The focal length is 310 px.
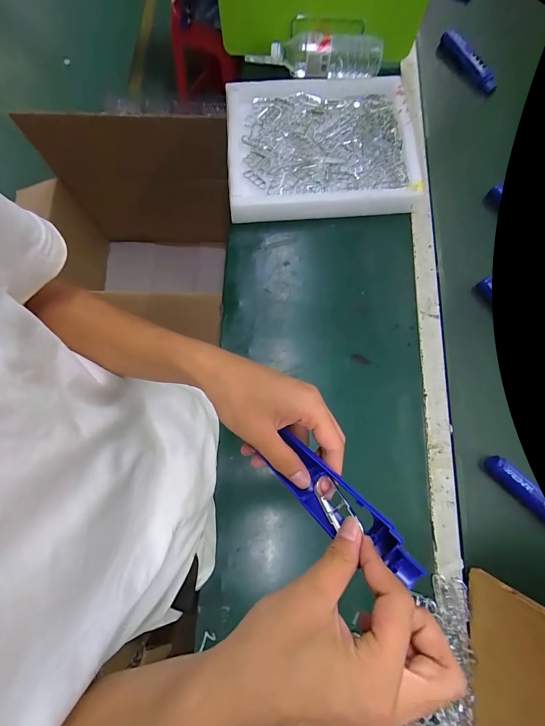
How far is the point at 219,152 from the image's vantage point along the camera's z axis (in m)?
0.81

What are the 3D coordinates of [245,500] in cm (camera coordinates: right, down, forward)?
(-4.2, 21.7, 49.7)

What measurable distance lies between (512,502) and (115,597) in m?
0.58

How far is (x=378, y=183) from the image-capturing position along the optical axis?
0.60 metres

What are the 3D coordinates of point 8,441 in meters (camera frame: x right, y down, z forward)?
(-0.138, 0.041, 0.164)

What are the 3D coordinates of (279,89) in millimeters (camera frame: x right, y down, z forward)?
(15, -566, 650)

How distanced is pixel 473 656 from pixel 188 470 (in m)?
0.48

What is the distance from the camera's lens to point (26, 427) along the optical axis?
17.3 centimetres

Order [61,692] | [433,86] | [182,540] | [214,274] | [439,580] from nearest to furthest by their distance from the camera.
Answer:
[61,692], [182,540], [439,580], [433,86], [214,274]

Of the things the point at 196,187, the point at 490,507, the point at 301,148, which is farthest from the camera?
the point at 196,187

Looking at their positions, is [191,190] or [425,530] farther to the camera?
[191,190]

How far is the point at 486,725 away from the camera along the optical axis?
0.41 metres

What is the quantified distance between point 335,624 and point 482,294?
0.61m

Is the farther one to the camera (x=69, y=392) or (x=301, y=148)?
(x=301, y=148)

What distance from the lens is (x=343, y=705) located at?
0.501ft

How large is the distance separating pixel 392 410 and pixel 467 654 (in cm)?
34.1

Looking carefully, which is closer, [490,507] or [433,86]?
[490,507]

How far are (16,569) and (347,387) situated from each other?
45.0cm

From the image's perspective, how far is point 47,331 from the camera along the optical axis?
22.0cm

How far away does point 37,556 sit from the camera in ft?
0.60

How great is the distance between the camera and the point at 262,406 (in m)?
0.24

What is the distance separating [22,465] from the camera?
0.17m

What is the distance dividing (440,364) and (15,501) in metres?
0.57
